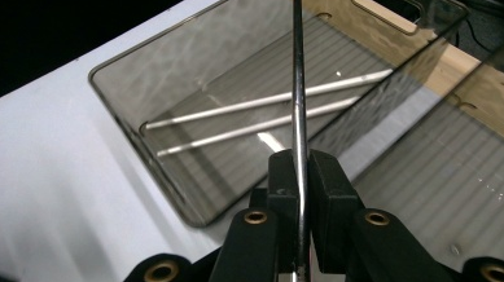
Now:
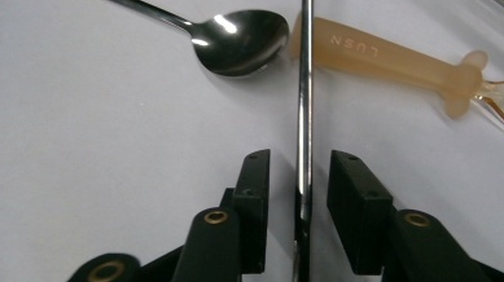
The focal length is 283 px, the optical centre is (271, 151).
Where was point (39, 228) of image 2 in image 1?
out of view
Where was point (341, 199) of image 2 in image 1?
on the gripper
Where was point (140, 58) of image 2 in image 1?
out of view
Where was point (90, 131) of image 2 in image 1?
out of view
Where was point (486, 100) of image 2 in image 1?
out of view
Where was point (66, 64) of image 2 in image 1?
out of view
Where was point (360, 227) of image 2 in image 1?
on the gripper
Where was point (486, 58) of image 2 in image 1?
out of view
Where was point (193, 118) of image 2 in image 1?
out of view
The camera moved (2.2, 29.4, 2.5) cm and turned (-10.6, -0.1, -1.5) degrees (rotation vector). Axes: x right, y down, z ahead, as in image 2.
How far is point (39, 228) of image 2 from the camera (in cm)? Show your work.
In image 1: out of view, so can't triangulate
Depth by eye ≈ 11.2 cm
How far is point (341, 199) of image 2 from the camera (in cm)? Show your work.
In image 1: it moves with the camera, so can't triangulate
Depth by eye ≈ 8.0 cm
